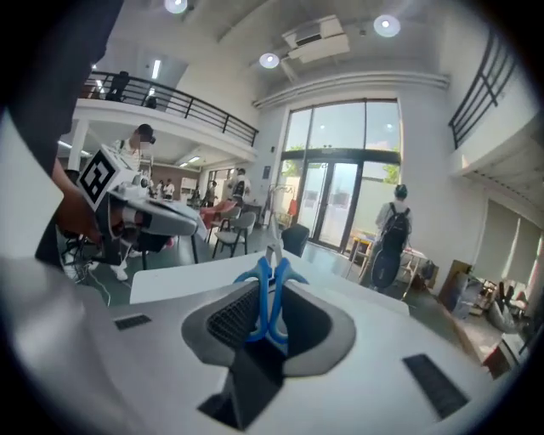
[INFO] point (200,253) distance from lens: 2.06 m.
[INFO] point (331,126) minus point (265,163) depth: -1.20 m.
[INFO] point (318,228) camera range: 3.57 m.
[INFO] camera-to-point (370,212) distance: 2.74 m.
